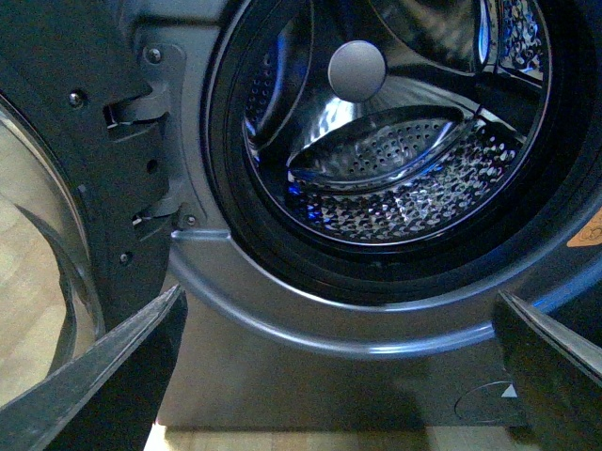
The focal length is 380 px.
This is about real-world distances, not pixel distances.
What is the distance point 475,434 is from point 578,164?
1.509ft

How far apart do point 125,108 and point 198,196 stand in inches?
4.25

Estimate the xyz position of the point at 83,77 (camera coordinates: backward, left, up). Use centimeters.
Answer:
(-22.6, 13.2, 9.3)

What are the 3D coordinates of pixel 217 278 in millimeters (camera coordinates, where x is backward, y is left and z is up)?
(-417, 92, -53)

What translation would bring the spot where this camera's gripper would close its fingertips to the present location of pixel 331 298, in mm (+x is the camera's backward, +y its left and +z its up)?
(-347, -26, -62)

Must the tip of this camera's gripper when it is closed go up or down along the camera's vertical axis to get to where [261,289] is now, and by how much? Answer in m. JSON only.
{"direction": "down", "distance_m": 0.049}

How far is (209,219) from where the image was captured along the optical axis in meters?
0.377

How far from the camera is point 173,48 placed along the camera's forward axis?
283 mm

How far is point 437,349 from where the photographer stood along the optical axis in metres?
0.473

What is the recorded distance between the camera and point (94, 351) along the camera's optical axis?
7.2cm

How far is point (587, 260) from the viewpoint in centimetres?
40.8

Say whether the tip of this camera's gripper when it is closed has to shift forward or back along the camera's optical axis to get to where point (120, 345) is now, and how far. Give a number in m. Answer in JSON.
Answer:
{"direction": "back", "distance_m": 0.028}

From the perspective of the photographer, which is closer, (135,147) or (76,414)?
(76,414)

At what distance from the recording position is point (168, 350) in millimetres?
89

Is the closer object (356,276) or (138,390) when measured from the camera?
(138,390)

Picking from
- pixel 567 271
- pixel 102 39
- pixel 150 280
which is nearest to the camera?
pixel 102 39

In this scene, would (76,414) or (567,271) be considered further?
(567,271)

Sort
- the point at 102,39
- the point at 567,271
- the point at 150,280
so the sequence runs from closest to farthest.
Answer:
the point at 102,39 → the point at 150,280 → the point at 567,271

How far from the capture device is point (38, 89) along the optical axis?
201 millimetres

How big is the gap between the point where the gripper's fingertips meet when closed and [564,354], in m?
0.051

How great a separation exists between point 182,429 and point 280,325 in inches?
12.51

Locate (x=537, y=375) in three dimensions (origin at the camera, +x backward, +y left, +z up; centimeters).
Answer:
(-8.1, -5.2, -3.2)

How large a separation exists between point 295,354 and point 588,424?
44.0 centimetres

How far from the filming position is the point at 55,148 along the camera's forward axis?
0.711 feet

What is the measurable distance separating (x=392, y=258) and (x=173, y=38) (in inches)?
13.71

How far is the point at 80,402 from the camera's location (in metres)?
0.061

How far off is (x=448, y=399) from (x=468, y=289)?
0.663ft
